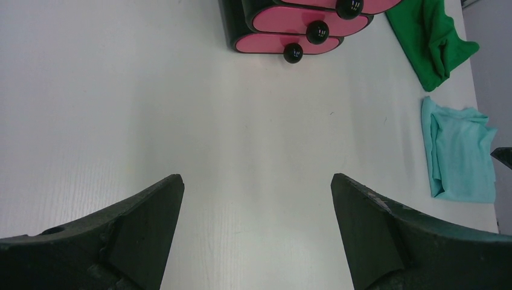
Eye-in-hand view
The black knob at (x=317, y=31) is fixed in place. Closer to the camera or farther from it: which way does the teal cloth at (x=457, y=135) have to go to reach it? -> closer
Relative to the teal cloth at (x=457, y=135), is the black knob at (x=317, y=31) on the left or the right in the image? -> left
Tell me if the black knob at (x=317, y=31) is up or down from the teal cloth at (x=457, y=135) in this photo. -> up
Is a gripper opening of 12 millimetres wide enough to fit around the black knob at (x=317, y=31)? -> no
